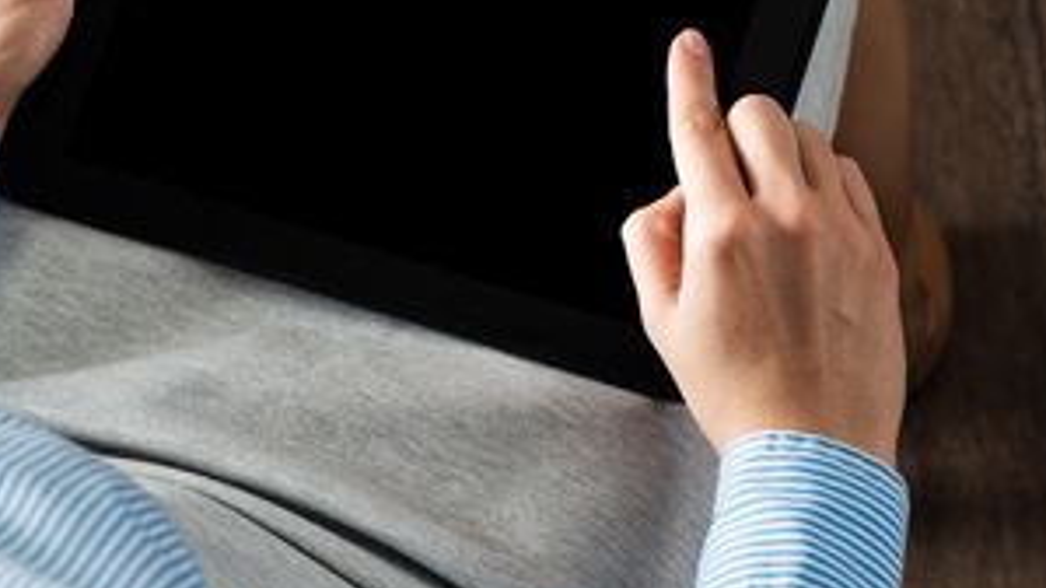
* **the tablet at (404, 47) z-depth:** 1.092 metres.
